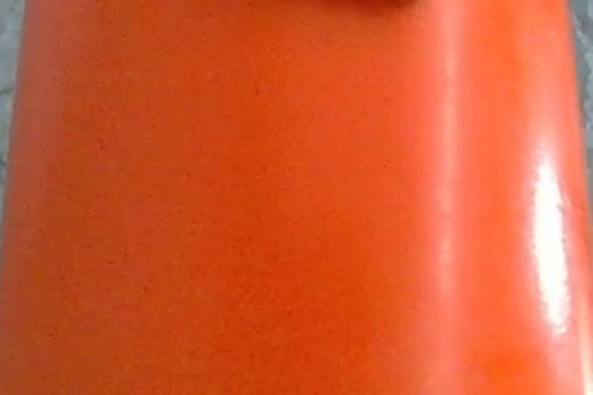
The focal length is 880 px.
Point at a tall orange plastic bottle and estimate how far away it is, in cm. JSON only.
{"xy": [300, 391], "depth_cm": 5.4}
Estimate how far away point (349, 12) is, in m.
0.06
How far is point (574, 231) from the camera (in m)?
0.07
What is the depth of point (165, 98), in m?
0.06
